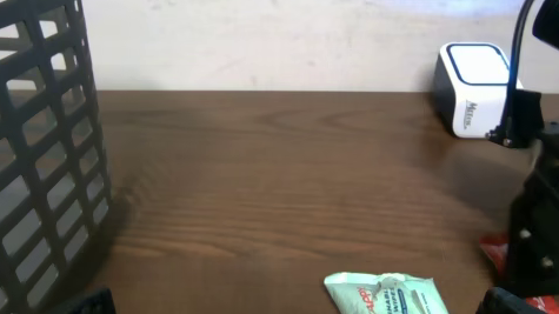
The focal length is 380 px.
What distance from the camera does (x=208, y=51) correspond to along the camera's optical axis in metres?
0.587

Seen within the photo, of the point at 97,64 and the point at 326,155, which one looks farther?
the point at 97,64

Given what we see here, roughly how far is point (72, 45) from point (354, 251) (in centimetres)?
25.5

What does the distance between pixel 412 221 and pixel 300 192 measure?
0.113 m

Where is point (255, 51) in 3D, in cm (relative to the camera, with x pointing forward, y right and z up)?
(58.2, -3.5, 15.8)

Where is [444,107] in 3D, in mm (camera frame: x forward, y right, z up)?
(495, 216, 65)

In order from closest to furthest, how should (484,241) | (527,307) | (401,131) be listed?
1. (527,307)
2. (484,241)
3. (401,131)

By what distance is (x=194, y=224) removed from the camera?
35.4cm

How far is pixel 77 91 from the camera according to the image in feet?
0.824

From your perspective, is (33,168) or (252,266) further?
(252,266)

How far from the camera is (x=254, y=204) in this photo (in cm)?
37.5

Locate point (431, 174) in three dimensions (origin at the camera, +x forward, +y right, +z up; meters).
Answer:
(0.412, 0.167, -0.019)

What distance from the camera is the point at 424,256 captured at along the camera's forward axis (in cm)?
31.3

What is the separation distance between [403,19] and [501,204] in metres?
0.307

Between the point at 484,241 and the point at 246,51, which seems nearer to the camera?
the point at 484,241

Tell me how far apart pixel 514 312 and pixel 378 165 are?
0.359 meters

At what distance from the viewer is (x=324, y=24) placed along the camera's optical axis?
1.827 ft

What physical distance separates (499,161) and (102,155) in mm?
413

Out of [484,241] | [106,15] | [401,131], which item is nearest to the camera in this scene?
[484,241]

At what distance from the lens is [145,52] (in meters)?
0.594

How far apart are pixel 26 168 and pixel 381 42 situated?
492 millimetres

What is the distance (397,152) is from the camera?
451 millimetres

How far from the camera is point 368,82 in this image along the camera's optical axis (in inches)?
23.62
